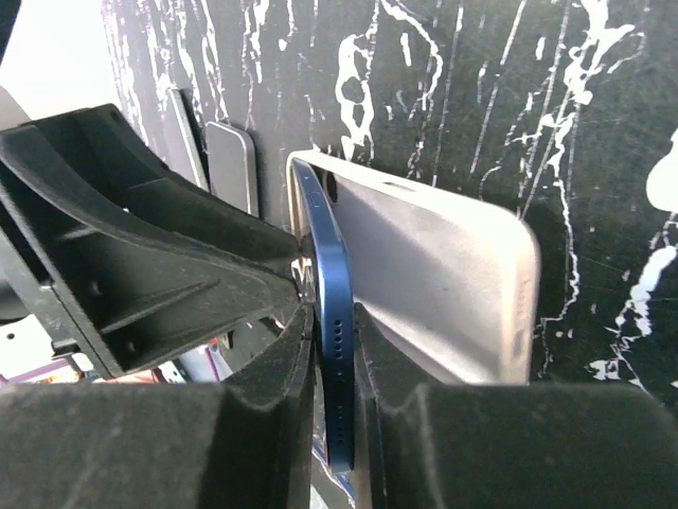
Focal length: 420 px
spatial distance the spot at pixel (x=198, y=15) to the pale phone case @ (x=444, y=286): 266 millimeters.
